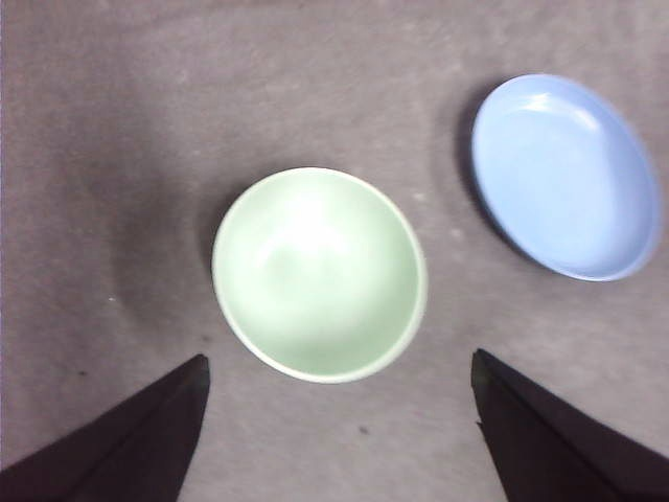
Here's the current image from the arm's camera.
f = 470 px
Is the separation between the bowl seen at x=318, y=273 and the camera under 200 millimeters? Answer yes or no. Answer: No
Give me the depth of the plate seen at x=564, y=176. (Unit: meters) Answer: 0.450 meters
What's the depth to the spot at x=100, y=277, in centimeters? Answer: 30.7 centimeters
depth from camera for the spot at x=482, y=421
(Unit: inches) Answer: 4.5 inches
